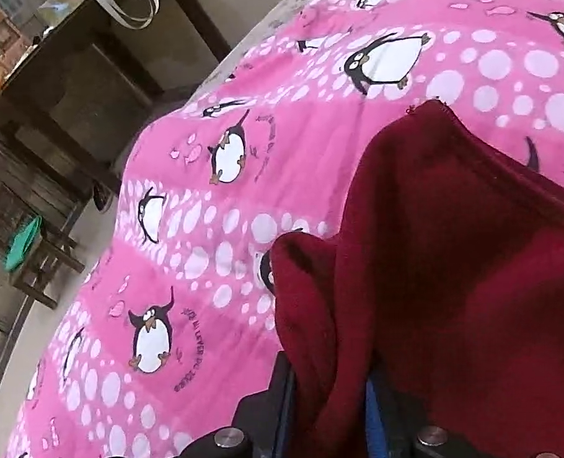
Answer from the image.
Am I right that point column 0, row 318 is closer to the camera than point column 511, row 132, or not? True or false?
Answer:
false
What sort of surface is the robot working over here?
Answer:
A bed-like surface with a pink penguin-print cover
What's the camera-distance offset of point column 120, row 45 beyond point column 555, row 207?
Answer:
approx. 179.2 cm
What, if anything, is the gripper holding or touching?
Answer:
The gripper is holding a piece of dark red fabric.
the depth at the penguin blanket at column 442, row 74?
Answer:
approx. 17.5 cm
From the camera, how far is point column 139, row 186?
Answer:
approx. 34.7 cm
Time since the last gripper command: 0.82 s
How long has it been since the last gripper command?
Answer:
It has been 0.82 s since the last gripper command.
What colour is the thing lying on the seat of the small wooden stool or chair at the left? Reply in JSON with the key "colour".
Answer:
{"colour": "green"}
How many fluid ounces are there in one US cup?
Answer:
8 fluid ounces
